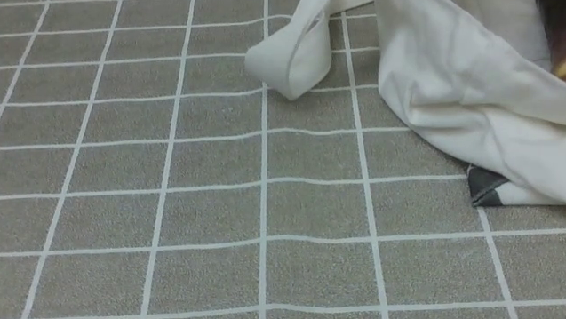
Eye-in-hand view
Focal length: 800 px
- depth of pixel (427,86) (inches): 14
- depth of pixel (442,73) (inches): 14
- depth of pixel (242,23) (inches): 19
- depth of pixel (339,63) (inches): 18
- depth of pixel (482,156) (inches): 14
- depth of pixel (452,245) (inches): 13
